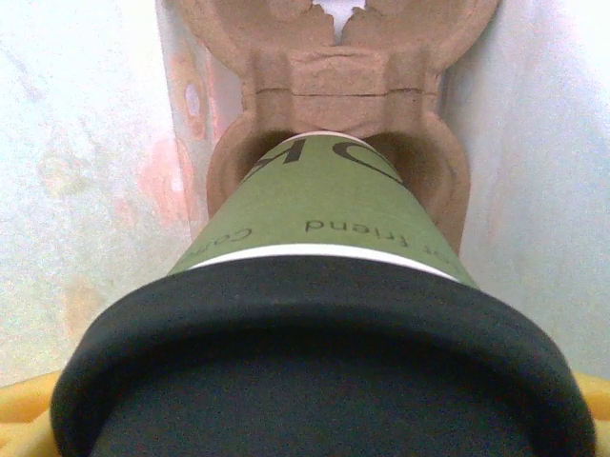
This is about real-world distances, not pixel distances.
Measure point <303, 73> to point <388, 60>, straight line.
~34 millimetres.
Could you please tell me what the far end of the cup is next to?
The far end of the cup is next to a brown molded pulp carrier.
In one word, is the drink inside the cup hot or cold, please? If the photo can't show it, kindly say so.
Unknown
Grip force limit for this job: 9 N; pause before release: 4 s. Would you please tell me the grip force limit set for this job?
9 N
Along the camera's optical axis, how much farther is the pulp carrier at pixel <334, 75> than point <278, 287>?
~97 millimetres.
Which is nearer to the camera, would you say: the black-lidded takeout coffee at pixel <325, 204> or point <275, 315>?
Point <275, 315>.
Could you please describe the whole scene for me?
A green paper cup with a black lid and dark printed lettering is seen close up, with a brown molded pulp carrier beyond it. Pale, whitish surfaces with some faint pinkish and tan marks lie on either side, and bits of yellow show at the lower left and right edges.
